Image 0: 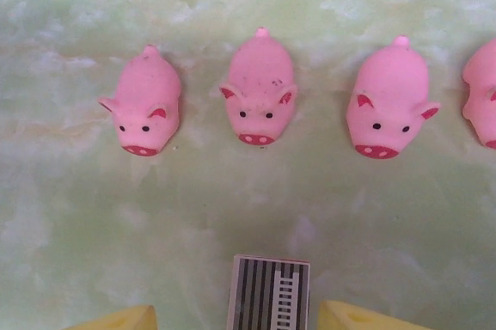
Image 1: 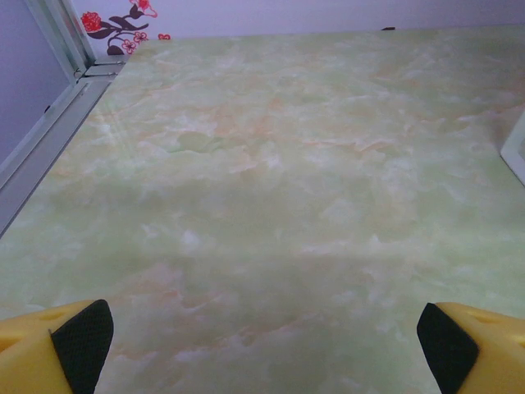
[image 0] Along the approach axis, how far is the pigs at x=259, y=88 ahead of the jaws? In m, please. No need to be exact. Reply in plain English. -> 0.08 m more.
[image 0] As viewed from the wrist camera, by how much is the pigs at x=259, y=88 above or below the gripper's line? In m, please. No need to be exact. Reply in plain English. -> 0.05 m up.
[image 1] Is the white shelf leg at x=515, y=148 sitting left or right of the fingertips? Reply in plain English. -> Right.
